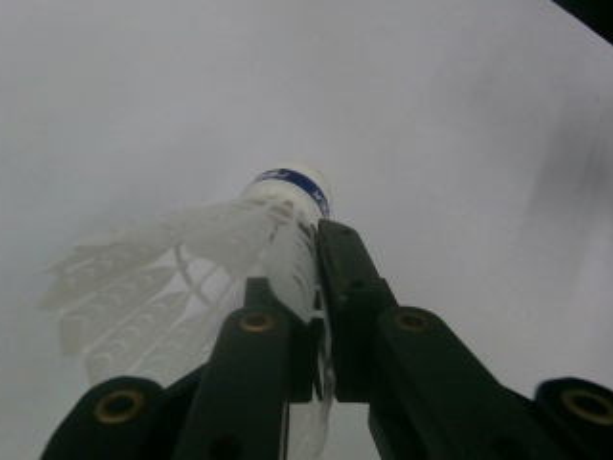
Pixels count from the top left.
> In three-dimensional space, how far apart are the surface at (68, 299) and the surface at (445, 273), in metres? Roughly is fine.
0.18 m.
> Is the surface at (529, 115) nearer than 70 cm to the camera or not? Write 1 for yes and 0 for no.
1
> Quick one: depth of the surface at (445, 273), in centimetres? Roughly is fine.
23 cm.
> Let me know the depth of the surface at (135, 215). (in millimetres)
181 mm.
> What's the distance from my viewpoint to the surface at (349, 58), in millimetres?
271 mm.
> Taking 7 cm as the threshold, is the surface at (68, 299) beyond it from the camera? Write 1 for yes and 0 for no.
1
